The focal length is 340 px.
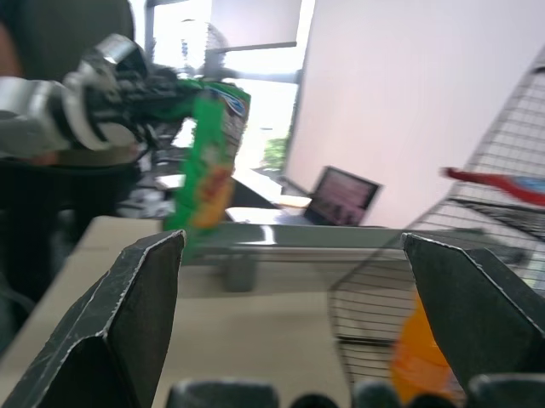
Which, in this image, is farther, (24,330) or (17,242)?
(17,242)

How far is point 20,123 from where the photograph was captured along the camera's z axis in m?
0.319

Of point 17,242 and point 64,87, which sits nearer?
point 64,87

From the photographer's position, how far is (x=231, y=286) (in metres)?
0.468

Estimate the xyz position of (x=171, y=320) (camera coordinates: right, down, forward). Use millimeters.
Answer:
(-26, 30, 89)

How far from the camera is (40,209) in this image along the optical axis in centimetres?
91.0

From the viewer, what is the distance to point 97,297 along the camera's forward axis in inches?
2.46

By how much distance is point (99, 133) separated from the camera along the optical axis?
0.340 metres

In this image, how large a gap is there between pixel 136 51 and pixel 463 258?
13.41 inches

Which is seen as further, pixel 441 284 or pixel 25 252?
pixel 25 252

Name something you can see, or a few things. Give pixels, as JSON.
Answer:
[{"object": "bag", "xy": [209, 162]}]

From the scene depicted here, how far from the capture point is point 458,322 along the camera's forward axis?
0.077 metres

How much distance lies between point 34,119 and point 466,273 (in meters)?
0.375

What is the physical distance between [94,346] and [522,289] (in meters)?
0.079

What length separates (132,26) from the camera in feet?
3.100

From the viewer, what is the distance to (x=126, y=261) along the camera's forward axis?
0.071 meters

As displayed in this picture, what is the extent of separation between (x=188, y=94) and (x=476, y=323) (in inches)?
12.35

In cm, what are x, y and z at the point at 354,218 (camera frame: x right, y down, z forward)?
(25.8, 3.6, 101.4)
